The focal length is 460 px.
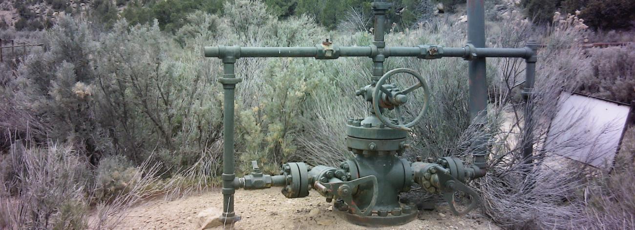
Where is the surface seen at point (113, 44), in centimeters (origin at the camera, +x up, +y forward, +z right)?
(69, 448, -199)

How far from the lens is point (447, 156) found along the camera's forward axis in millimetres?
3578

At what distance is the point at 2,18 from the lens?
15.7 meters

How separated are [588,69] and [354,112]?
473 centimetres

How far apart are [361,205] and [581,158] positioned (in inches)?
77.8

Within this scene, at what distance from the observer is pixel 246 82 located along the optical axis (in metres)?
5.37

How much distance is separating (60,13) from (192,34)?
5368 millimetres

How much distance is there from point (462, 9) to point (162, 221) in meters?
23.0

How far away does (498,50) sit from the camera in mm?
3508

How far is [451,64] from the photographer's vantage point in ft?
14.3

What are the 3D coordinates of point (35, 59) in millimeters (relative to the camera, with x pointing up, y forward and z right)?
(541, 4516, -2776)

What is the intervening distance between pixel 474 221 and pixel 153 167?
2821 millimetres

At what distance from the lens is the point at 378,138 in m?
3.02

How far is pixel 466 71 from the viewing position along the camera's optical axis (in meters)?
4.34

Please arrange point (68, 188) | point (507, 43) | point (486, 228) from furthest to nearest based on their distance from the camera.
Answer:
point (507, 43) > point (486, 228) > point (68, 188)

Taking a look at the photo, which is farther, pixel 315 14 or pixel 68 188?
pixel 315 14

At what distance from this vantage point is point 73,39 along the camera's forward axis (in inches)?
179

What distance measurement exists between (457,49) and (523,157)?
109 cm

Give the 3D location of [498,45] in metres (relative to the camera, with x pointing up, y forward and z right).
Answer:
(0.85, 5.62, 2.22)

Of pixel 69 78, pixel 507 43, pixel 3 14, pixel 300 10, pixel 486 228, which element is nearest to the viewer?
pixel 486 228

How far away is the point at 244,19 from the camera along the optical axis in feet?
28.2

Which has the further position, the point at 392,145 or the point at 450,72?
the point at 450,72

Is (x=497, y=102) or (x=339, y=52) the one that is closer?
(x=339, y=52)
